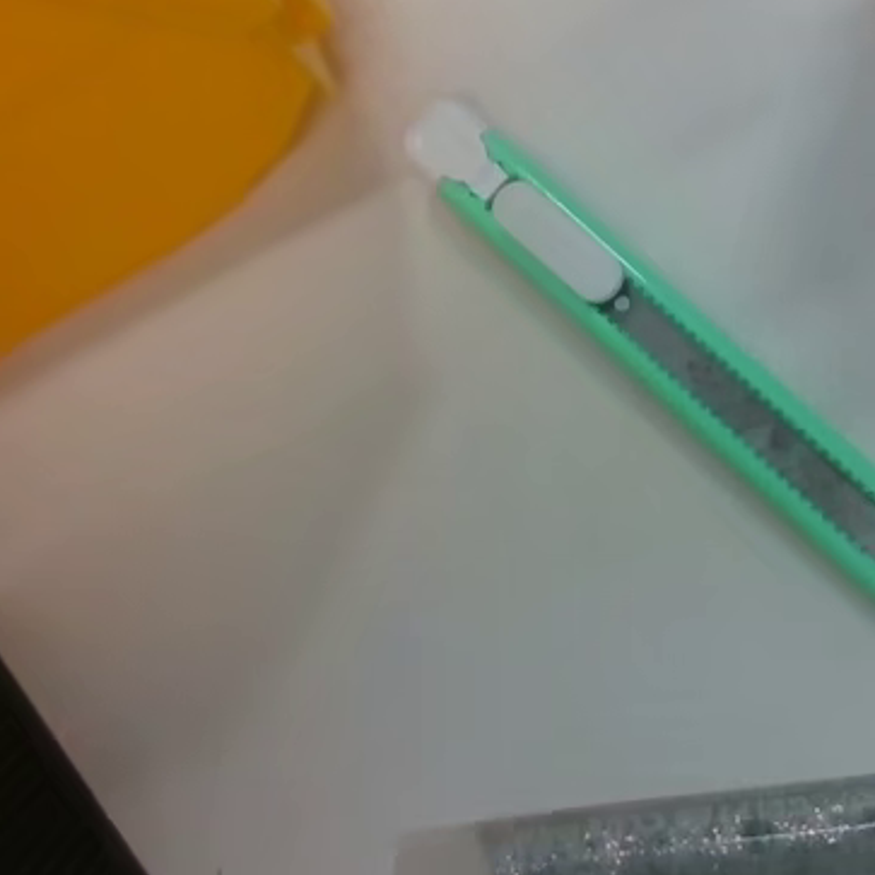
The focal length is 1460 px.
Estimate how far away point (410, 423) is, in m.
0.27
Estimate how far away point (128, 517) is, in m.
0.28
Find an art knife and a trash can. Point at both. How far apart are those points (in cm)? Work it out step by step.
Art knife: pixel (707, 425), depth ≈ 23.6 cm
Trash can: pixel (1, 114), depth ≈ 23.5 cm
Gap across the image ≈ 12.3 cm
Depth gap = 23.6 - 23.5 = 0.1 cm
Distance = √(gap across the image² + depth gap²) = √(12.3² + 0.1²) = 12.3 cm
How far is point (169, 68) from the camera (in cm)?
24.1
